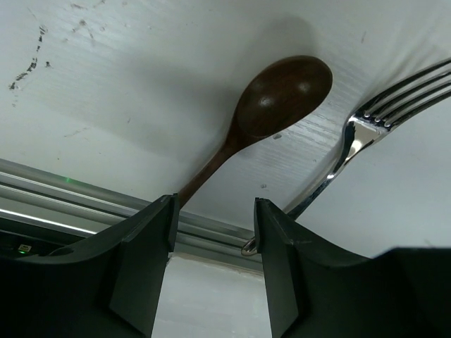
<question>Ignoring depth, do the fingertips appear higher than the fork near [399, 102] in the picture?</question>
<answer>No</answer>
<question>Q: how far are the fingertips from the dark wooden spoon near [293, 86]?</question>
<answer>Approx. 71 mm</answer>
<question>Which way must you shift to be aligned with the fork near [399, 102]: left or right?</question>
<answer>Right</answer>
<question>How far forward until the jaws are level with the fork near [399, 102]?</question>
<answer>Approx. 32 mm</answer>
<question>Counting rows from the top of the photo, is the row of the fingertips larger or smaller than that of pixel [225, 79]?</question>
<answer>Larger</answer>
